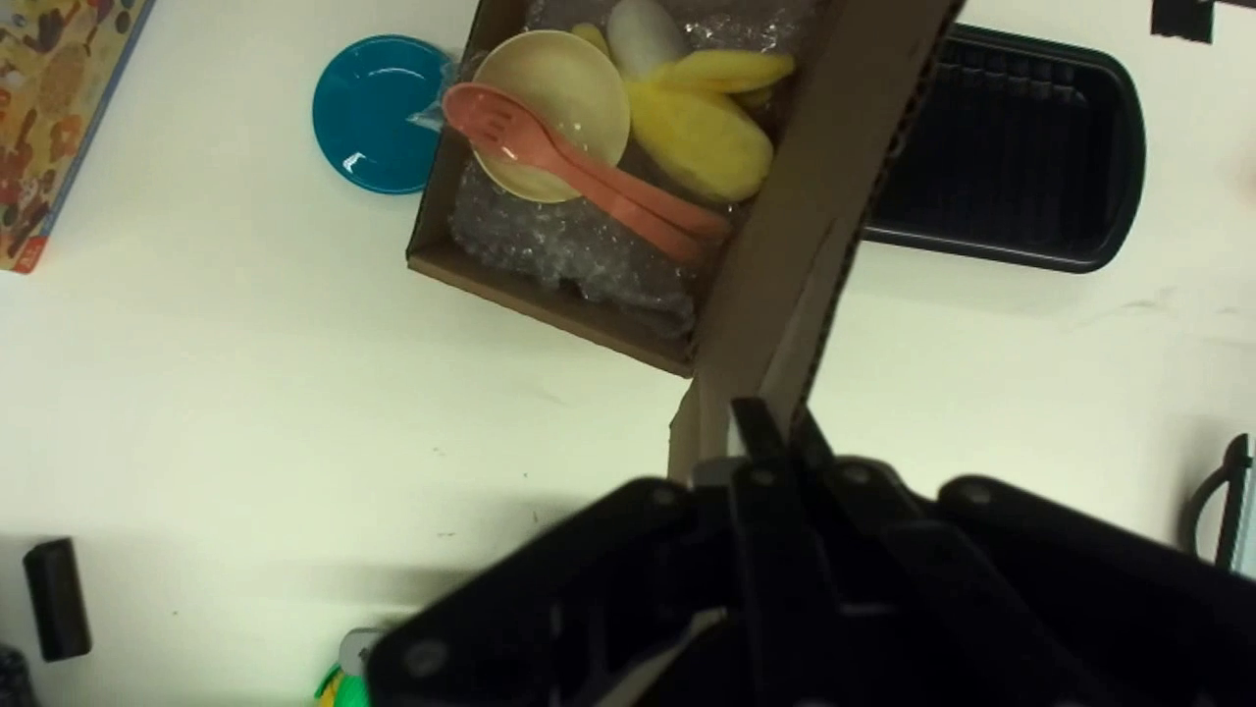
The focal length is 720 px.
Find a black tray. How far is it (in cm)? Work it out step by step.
Location: (1011, 147)
Edge pixels: (994, 260), (1037, 39)
Apparent span = sqrt((1037 - 994)^2 + (260 - 39)^2) = 225 px
True span: about 15.3 cm
Distance from the camera = focal length * true span / apparent span = 720 * 15.3 / 225 = 49.0 cm
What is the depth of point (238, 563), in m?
0.450
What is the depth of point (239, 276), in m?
0.451
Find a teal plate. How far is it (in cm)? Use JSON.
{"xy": [382, 113], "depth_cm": 45.8}
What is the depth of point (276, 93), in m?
0.454
